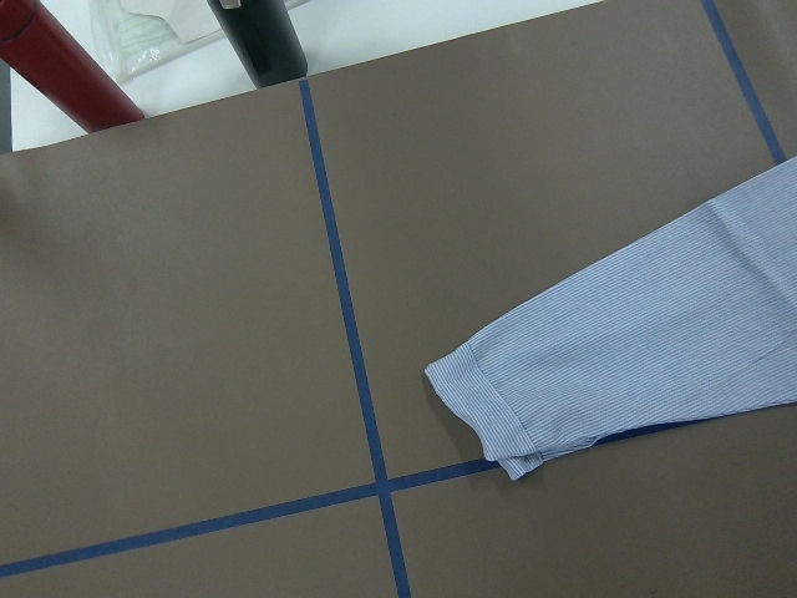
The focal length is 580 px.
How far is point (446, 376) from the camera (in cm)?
48.3
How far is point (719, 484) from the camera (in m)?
0.446
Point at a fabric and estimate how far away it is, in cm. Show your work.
Location: (674, 329)
Opposite edges: (607, 258), (688, 420)
Apparent size = sqrt((688 - 607)^2 + (420 - 258)^2) = 181 px
Physical size ≈ 14.6 cm
Distance from the camera = focal length * physical size / apparent size = 580 * 14.6 / 181 = 46.8 cm
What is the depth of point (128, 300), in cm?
53.9
